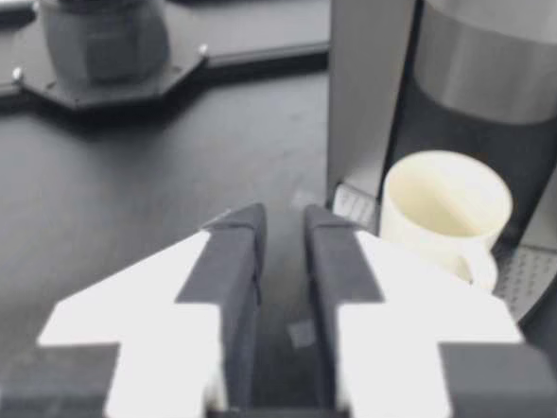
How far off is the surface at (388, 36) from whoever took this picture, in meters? Approximately 0.390m.
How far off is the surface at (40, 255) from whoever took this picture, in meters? Approximately 0.501m.
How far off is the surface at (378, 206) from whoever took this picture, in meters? Approximately 0.500m.
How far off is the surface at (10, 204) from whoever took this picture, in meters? Approximately 0.542m.
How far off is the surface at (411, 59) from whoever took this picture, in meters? Approximately 0.401m.
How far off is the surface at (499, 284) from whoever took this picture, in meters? Approximately 0.448m.
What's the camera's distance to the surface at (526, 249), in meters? Approximately 0.471m.
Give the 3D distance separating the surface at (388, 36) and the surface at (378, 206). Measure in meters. Approximately 0.156m.
